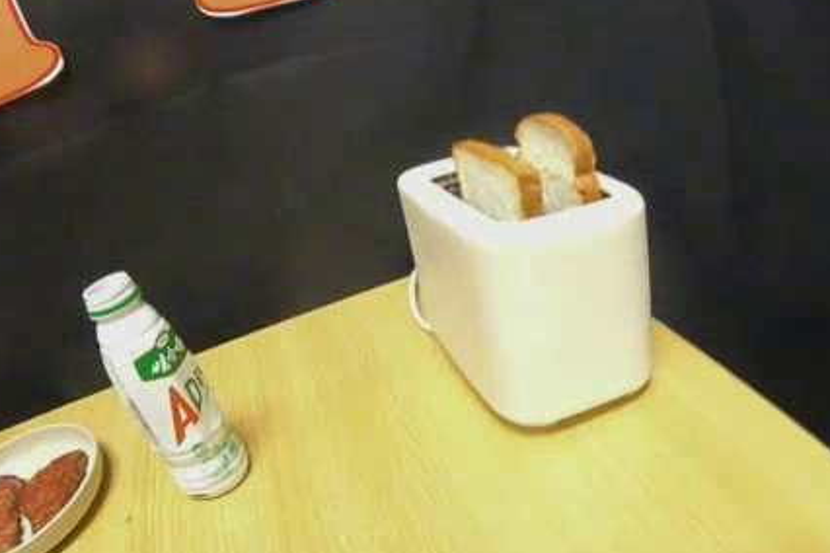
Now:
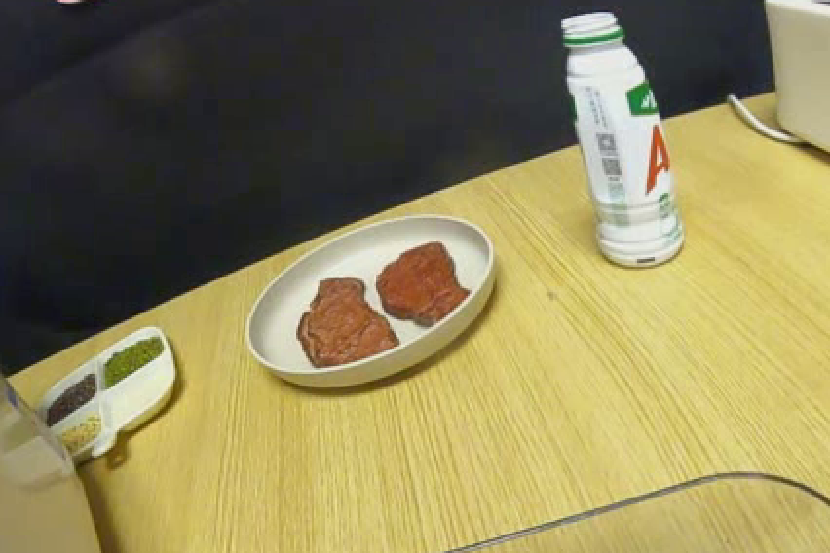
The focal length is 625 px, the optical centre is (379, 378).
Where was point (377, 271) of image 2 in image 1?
[33, 474]
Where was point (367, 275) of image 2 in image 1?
[26, 476]
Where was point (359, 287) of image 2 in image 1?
[16, 487]
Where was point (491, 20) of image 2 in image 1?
[182, 199]
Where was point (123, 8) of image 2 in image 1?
out of view
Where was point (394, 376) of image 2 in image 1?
out of view
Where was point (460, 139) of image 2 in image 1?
hidden
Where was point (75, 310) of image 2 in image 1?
out of view
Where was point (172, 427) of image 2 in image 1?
out of view
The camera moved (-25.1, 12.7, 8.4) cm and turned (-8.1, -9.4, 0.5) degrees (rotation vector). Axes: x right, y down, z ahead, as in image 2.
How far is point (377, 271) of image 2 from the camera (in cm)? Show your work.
Same point in image 1: (33, 474)
Lens distortion: too large to triangulate
Depth ≈ 53.7 cm
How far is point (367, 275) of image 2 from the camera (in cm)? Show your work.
Same point in image 1: (26, 476)
Lens distortion: too large to triangulate
Depth ≈ 53.6 cm
